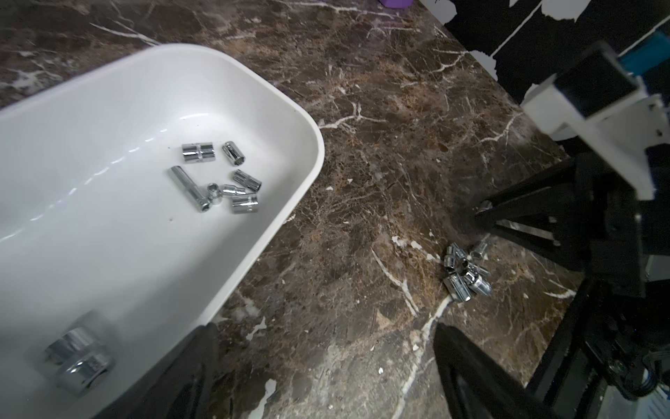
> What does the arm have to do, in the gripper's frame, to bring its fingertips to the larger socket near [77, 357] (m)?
0.142 to the left, 0.045 down, 0.019 forward
